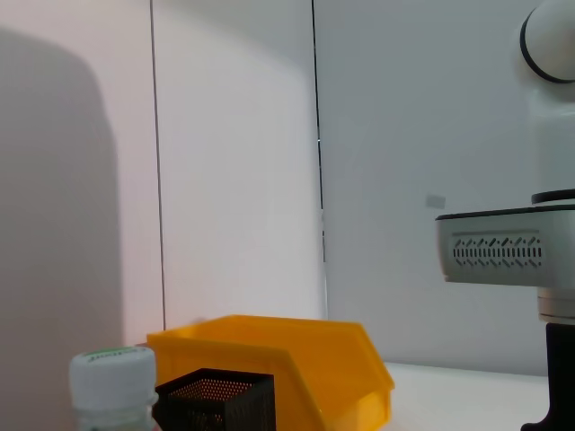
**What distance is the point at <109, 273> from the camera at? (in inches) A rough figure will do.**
22 inches, roughly.

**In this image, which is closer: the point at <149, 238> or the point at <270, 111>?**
Should be the point at <149, 238>.

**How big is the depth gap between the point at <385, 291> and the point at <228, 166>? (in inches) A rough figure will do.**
7 inches, approximately.

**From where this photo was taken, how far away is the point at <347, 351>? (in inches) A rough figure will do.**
Approximately 23 inches.

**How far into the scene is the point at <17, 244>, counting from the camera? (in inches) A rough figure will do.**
That's 19 inches.

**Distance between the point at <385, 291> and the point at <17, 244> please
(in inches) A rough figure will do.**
Roughly 24 inches in a straight line.

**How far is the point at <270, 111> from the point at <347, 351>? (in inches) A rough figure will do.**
It comes to 16 inches.

